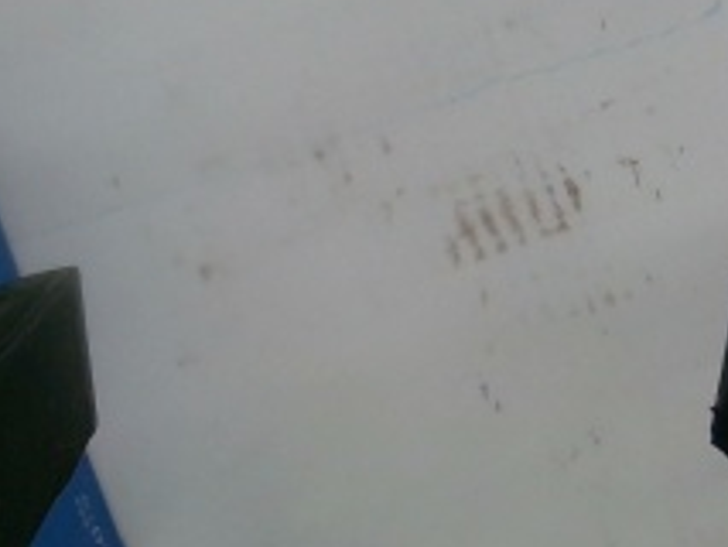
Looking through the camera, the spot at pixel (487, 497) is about 0.362 m away.
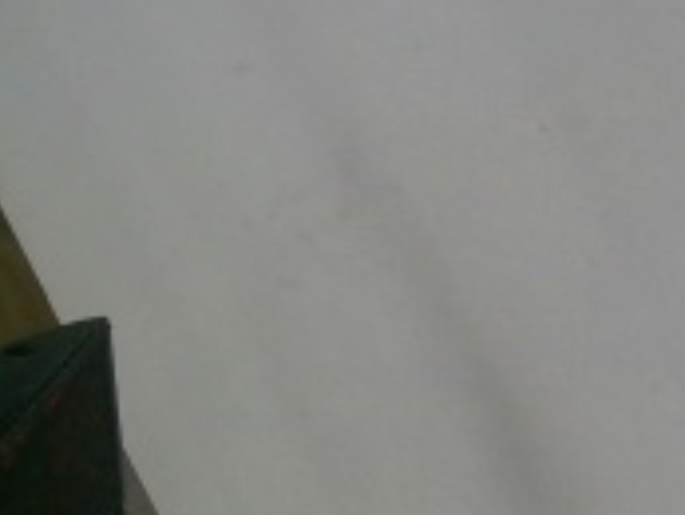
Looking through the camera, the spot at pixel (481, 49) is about 0.232 m away.
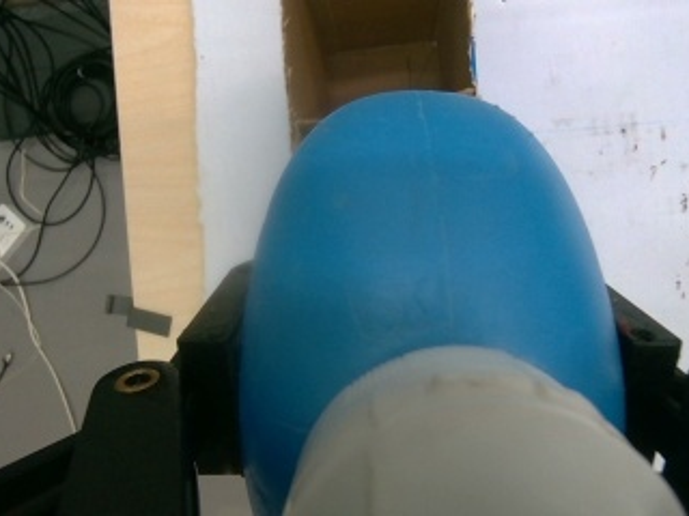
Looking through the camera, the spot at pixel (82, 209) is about 1.192 m away.
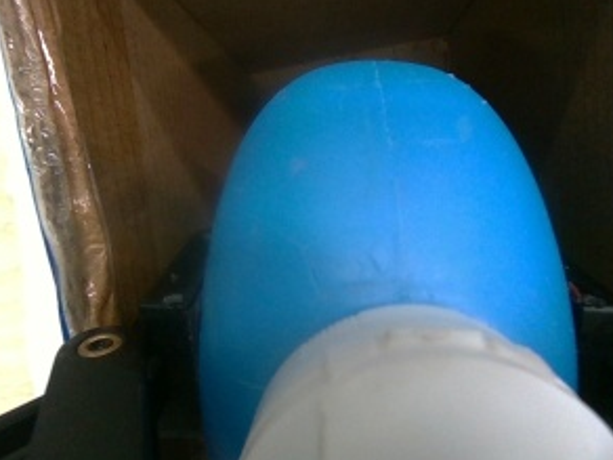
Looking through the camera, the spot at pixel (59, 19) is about 0.066 m away.
